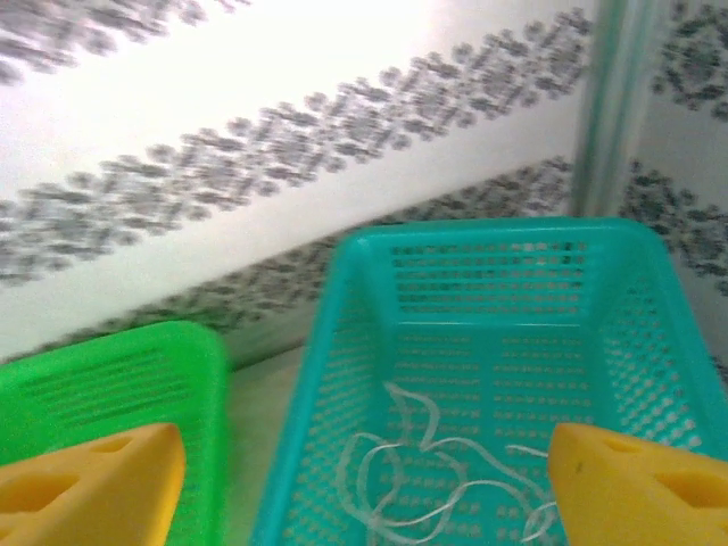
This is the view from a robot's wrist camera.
Operator: Which one is closer up, the spot at 405,109 or the spot at 670,458?
Robot: The spot at 670,458.
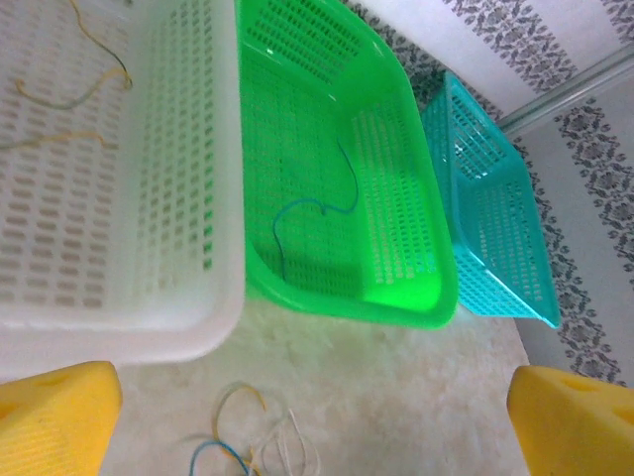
Operator: Which one is closer up, the spot at 113,461 or the spot at 374,76?
Robot: The spot at 113,461.
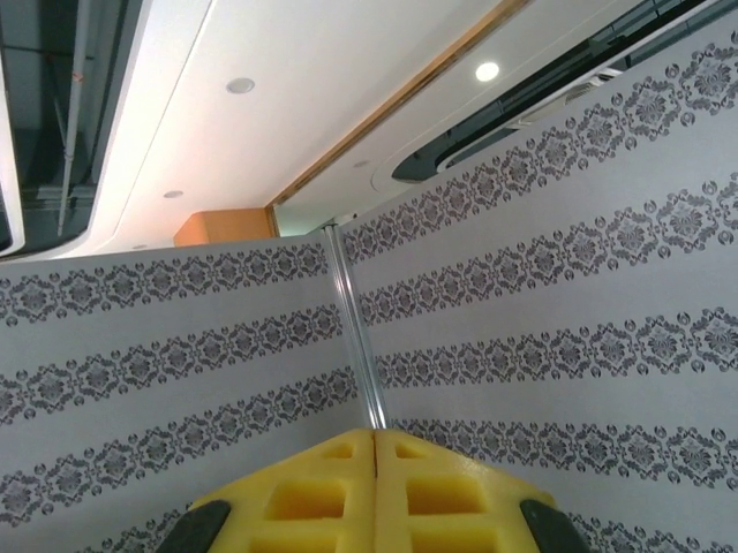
Operator: Which one is closer up, the spot at 245,121 or the spot at 429,190?
Robot: The spot at 429,190.
